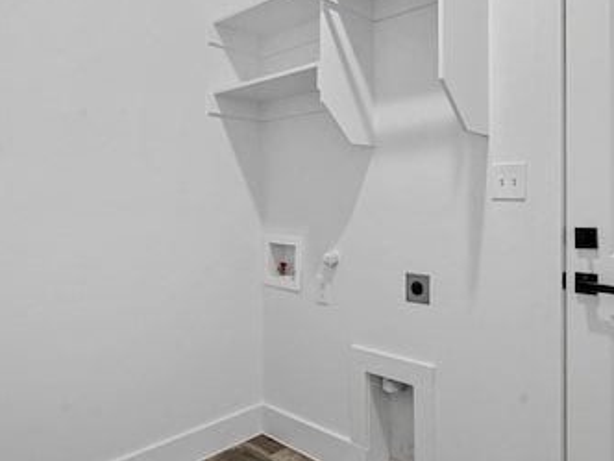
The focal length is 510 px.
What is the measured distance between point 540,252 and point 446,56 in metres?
0.64

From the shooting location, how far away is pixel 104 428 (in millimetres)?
2143

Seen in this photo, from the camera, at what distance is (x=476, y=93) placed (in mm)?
1486

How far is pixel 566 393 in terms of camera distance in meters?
1.38

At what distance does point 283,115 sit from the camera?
7.81 feet

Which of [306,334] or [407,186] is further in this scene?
[306,334]

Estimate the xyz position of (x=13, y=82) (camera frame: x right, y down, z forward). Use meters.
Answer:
(-0.94, -0.50, 1.91)

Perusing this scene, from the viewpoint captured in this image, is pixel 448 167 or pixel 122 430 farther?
pixel 122 430

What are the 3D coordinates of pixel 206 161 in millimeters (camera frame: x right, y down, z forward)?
(-413, -303, 2345)

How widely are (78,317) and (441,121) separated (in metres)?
1.48

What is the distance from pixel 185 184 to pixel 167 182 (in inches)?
3.0

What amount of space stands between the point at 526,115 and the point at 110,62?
1553mm

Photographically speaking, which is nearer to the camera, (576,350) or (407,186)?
(576,350)

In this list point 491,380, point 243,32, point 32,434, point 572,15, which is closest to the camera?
point 572,15

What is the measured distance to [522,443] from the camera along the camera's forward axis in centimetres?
151

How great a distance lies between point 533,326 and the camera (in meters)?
1.44

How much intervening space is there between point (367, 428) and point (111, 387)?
0.98 meters

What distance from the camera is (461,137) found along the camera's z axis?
162 cm

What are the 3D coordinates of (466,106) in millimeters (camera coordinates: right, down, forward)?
(486, -376, 1467)

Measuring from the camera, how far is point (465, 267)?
64.4 inches

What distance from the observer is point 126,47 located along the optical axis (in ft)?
6.96

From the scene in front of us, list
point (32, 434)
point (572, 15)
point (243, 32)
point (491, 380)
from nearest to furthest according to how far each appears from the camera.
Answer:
1. point (572, 15)
2. point (491, 380)
3. point (32, 434)
4. point (243, 32)

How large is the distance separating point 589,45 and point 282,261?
1.65m
